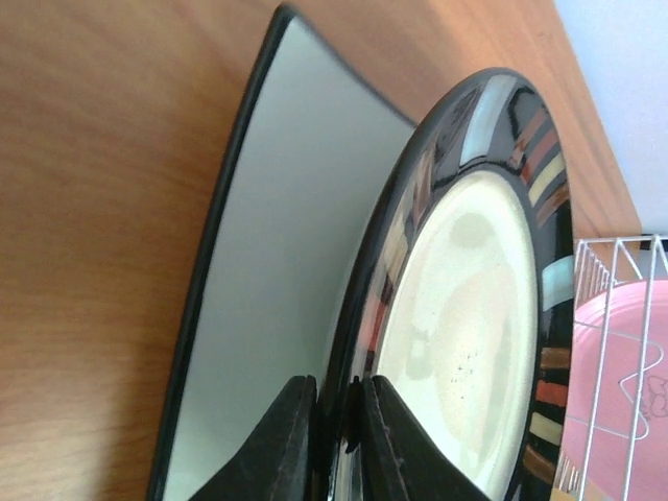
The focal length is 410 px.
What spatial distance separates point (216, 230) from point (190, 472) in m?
0.076

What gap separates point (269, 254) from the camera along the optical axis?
0.445 feet

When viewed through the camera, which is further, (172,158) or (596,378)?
(596,378)

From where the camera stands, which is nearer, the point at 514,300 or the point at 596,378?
the point at 514,300

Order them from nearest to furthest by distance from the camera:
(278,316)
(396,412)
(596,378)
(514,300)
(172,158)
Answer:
(396,412) → (172,158) → (278,316) → (514,300) → (596,378)

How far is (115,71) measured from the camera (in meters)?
0.104

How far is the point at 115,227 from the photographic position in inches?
4.22

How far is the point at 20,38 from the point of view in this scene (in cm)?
8.9

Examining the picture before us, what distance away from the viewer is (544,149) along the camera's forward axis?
0.176 m

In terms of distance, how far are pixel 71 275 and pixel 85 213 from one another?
0.052ft

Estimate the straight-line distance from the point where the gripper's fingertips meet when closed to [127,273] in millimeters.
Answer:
65

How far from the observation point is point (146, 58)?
0.109 m

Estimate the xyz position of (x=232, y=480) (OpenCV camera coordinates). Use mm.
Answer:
(-13, 30, 53)

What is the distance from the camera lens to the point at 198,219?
12.4 centimetres

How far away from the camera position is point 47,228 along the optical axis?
0.096m

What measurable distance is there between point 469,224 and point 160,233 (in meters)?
0.115

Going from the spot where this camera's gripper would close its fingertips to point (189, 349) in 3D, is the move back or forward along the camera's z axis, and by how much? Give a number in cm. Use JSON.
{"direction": "forward", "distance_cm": 2.8}

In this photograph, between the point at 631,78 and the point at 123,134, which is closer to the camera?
the point at 123,134

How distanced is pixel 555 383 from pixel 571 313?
0.136 ft

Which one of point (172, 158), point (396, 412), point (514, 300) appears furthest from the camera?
point (514, 300)

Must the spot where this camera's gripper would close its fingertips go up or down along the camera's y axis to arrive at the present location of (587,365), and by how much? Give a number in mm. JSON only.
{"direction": "down", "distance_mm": 66}

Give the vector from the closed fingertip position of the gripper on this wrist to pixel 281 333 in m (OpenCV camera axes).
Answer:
(-0.018, -0.006, 0.047)

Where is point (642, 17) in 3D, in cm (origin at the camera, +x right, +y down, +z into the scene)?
(27.1, -20.4, 35.2)

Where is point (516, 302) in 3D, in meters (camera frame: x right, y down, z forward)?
(0.099, 0.027, 0.217)

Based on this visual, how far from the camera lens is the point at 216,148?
12.7cm

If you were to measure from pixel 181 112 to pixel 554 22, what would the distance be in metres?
0.357

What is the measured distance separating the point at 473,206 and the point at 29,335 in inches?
5.89
